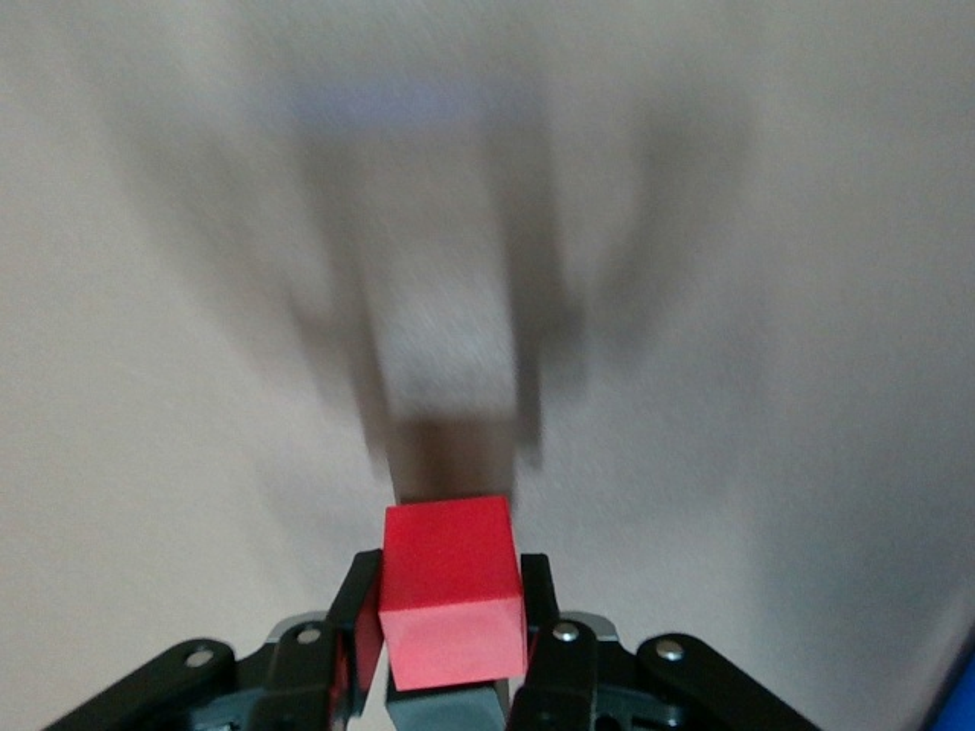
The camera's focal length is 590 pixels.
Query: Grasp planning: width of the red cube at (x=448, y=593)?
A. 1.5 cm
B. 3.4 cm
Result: B
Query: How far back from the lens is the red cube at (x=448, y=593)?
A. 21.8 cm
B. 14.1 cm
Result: B
